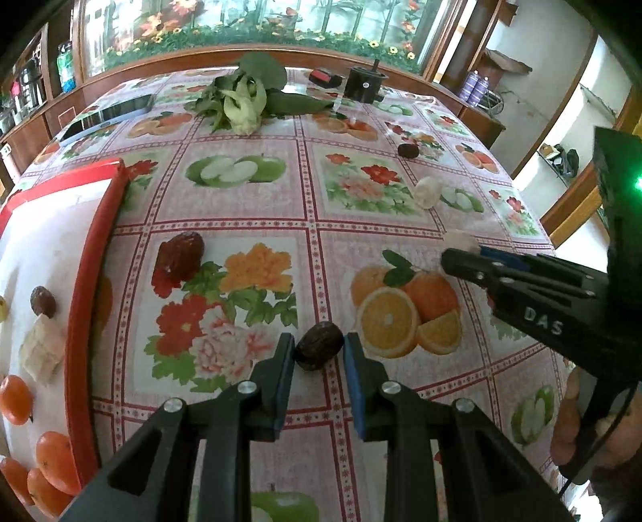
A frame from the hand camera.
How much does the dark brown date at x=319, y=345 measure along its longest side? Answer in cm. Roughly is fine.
3 cm.
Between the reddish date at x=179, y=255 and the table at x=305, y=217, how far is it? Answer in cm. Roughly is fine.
9 cm.
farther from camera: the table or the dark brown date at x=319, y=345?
The table.
